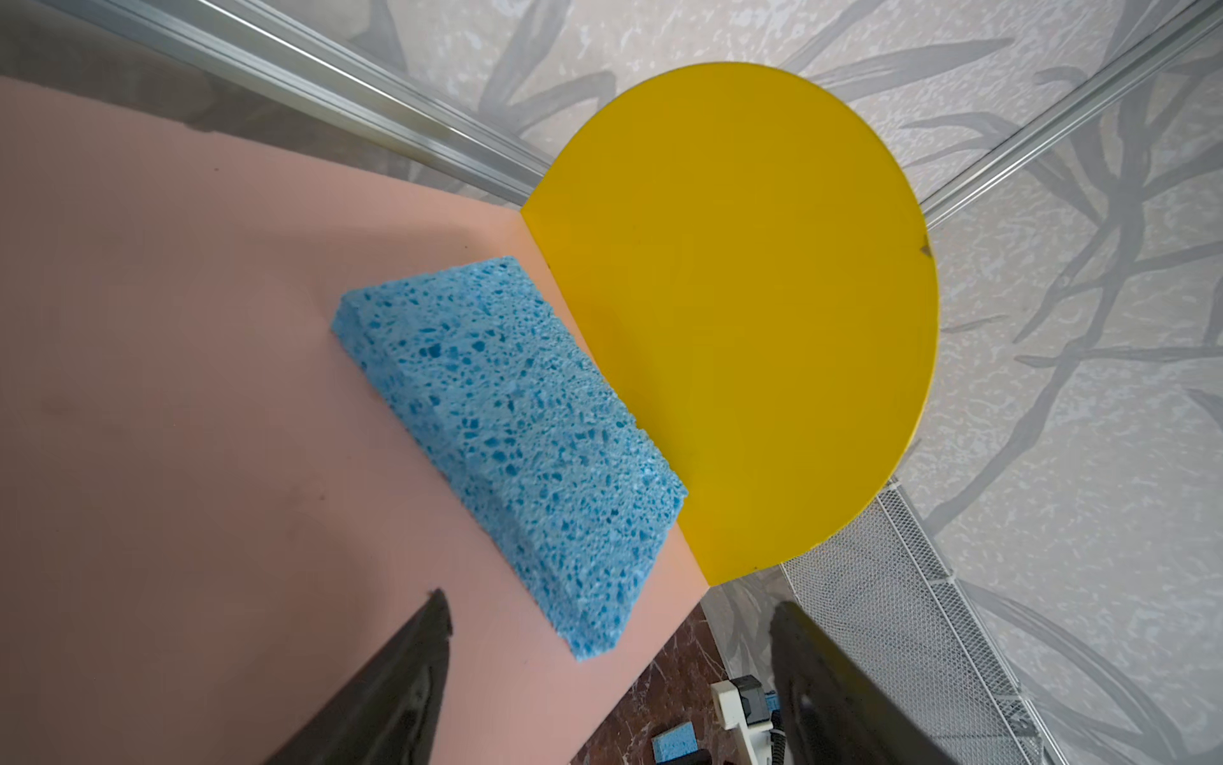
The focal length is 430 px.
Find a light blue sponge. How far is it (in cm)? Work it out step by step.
Position in the image: (465, 349)
Edges: (411, 278), (641, 586)
Span in pixels = sqrt((641 - 411)**2 + (586 - 278)**2) = 384 px
Physical span ~ 11.9 cm
Distance from the camera = focal length * physical span / span in pixels = 430 * 11.9 / 384 = 13.3 cm
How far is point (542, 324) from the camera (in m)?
0.170
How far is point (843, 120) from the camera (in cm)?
14.1
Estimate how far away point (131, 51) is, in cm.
20.6
